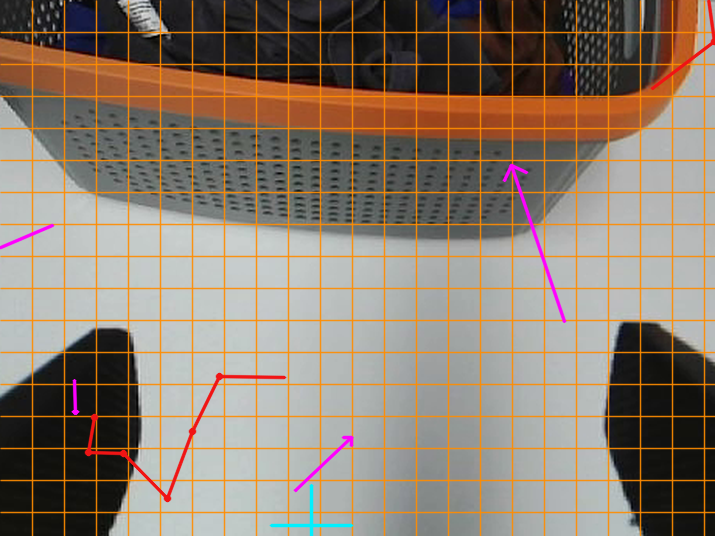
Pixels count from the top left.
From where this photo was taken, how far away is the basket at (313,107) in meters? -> 0.339
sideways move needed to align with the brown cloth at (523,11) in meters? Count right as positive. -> 0.106
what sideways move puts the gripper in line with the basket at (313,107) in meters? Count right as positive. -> -0.023
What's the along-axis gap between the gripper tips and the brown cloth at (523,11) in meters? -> 0.412
